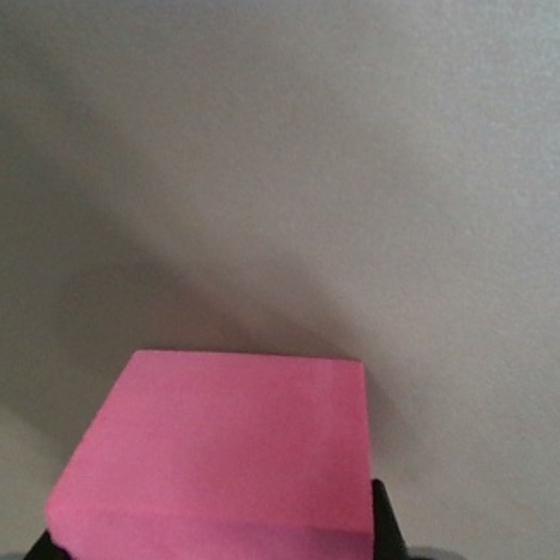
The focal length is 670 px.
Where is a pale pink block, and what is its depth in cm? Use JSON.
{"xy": [211, 504], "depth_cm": 11.4}
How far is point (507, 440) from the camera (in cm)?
16.6
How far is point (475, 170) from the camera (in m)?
0.143
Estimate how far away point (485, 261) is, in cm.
15.0
